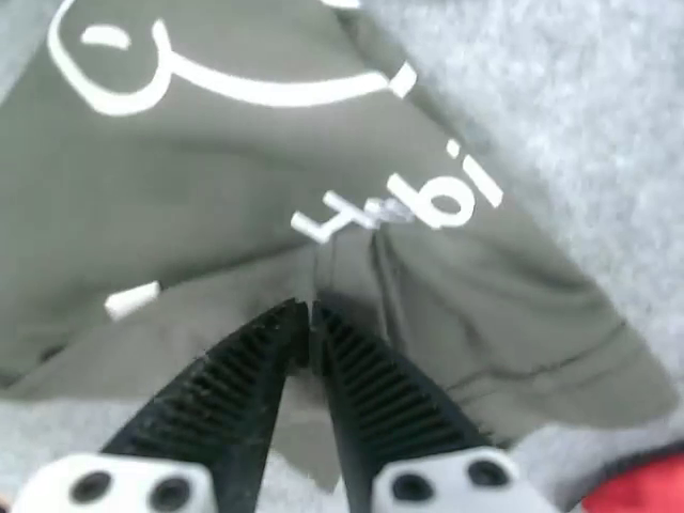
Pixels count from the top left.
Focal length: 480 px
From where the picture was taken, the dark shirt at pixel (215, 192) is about 0.127 m away.
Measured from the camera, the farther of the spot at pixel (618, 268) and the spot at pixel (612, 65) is the spot at pixel (618, 268).
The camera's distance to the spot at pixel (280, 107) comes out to 0.113 m.
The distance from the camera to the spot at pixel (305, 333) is 0.133 m.
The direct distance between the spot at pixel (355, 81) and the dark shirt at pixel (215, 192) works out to 0.046 m.
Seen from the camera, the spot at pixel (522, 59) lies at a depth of 0.122 m.
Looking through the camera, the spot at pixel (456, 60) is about 0.123 m away.
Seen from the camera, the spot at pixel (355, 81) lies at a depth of 0.112 m.
